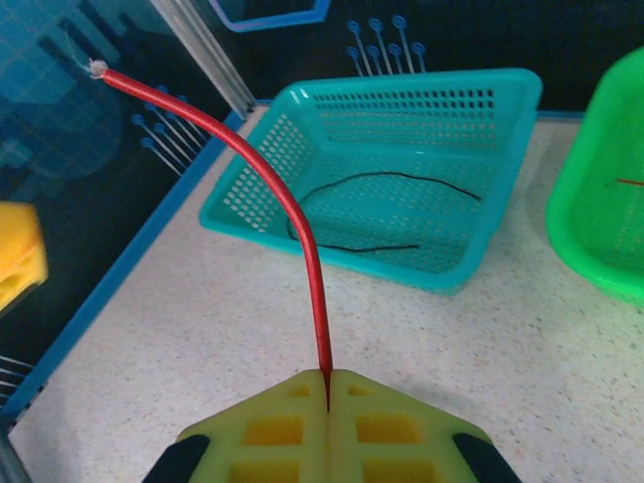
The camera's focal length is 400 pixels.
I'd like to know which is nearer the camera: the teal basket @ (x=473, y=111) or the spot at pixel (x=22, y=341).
the teal basket @ (x=473, y=111)

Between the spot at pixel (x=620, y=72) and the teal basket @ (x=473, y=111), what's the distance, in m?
0.140 metres

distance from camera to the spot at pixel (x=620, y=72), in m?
0.361 metres

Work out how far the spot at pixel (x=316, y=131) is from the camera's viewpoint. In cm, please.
60.8 centimetres

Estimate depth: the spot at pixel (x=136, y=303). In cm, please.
63.0 centimetres

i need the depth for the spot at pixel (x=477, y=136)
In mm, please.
477 millimetres

